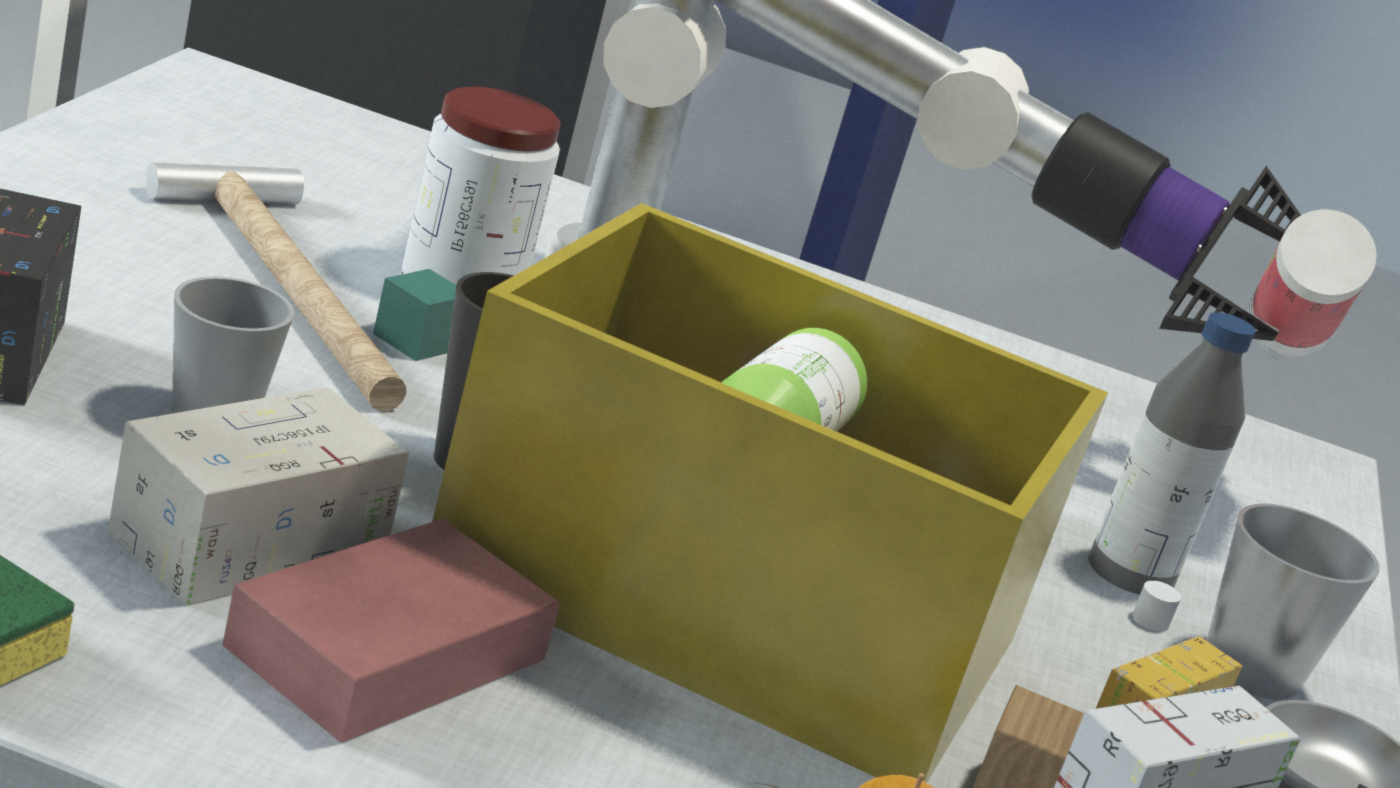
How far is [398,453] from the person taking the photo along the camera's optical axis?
1.129 m

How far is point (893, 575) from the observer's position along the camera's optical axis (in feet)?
3.462

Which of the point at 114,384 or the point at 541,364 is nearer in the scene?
the point at 541,364

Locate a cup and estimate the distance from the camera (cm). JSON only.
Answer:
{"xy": [223, 350], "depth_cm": 119.4}

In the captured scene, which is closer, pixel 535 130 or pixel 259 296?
pixel 259 296

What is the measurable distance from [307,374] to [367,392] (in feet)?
0.172

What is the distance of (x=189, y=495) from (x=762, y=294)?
36.8 centimetres

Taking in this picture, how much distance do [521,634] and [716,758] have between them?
0.388 feet

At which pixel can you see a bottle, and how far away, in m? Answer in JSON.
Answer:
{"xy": [1312, 281], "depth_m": 1.370}

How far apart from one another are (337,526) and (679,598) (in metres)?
0.187

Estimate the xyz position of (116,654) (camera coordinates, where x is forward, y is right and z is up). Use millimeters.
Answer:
(1020, -283, -126)

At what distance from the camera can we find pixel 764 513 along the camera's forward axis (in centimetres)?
107.2

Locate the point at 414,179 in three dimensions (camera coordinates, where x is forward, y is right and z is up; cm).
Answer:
(167.3, -22.7, 17.1)

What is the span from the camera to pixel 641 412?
3.547ft

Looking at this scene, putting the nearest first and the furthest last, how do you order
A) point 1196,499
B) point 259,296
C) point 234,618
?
point 234,618, point 259,296, point 1196,499

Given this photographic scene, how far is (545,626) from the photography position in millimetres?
1096

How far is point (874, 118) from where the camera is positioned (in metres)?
3.259

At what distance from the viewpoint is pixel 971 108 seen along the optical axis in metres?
1.474

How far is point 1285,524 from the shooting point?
1309 millimetres
